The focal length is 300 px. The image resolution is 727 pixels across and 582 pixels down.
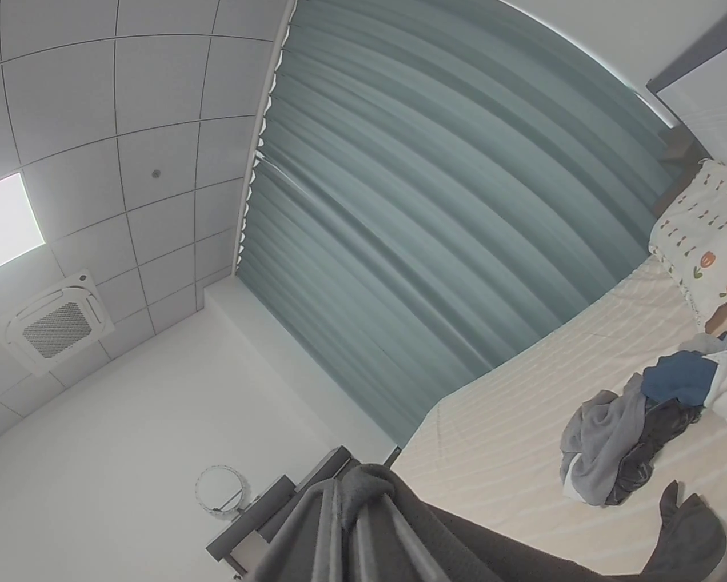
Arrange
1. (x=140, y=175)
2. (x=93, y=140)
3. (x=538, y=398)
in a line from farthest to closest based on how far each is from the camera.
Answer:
1. (x=140, y=175)
2. (x=93, y=140)
3. (x=538, y=398)

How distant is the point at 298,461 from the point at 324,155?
9.569 feet

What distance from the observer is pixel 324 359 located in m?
3.141

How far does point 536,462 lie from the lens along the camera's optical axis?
2.225ft

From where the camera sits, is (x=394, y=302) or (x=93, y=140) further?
(x=394, y=302)

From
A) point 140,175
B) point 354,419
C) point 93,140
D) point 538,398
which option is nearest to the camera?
point 538,398

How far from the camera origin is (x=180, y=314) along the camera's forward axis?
3.129 m

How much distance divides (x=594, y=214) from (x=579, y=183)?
167 millimetres

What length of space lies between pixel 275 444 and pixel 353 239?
226.1 centimetres

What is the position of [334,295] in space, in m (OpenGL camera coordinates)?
(-0.260, -0.042, -2.628)

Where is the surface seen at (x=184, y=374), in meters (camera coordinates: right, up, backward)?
(-1.994, -0.892, -2.852)

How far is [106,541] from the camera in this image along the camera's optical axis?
4.993 feet

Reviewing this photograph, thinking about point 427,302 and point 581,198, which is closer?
point 581,198

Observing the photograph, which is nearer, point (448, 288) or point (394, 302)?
point (448, 288)

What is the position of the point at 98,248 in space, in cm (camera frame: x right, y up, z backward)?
(-198.6, 38.2, -173.2)

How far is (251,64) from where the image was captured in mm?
1801

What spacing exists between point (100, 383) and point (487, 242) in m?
3.822

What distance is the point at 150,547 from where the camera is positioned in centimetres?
168.0

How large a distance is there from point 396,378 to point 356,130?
2.013 m

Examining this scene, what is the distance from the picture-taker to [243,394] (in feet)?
9.838

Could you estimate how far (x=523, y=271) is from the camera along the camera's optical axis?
1601 millimetres

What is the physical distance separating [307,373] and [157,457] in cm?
182.8

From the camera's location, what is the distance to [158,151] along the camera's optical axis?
1.700 meters
